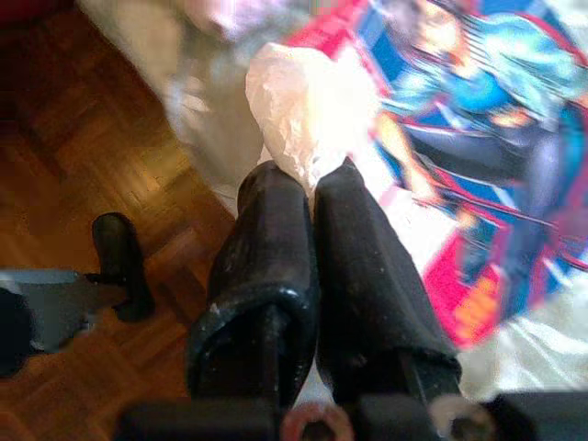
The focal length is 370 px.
The colourful comic book at 478,156 has a depth from the camera of 19.2 cm.
The scene depth at the surface at 388,82 is 18.9 cm.
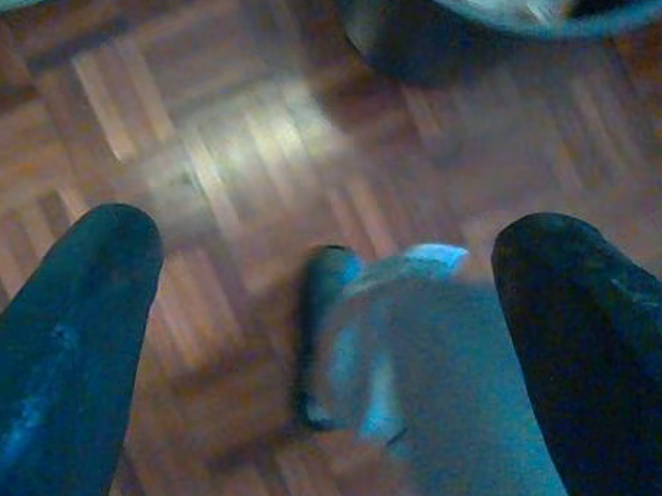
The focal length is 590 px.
The surface at 120,307 has a depth from the camera of 7.9 cm.
The scene depth at the surface at 390,246 is 65.0 cm.
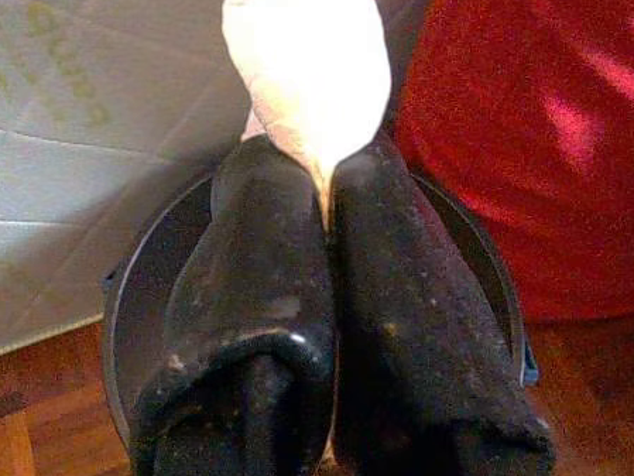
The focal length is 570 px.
The surface at 51,219 has a depth from the camera of 46.2 cm.
The scene depth at the surface at 509,181 is 40.1 cm.
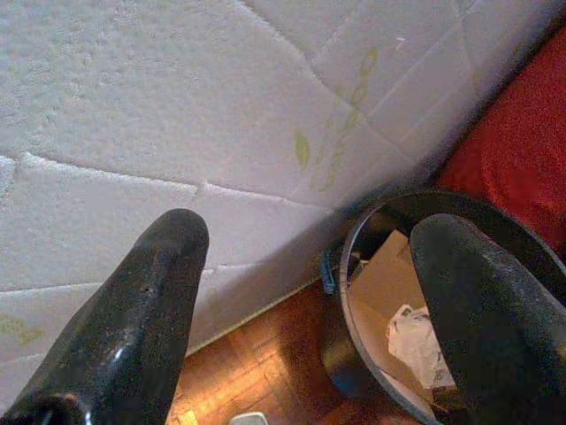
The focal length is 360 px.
The surface at 531,15 has a depth from the camera of 31.4 cm.
The scene depth at the surface at 290,356 is 58.9 cm.
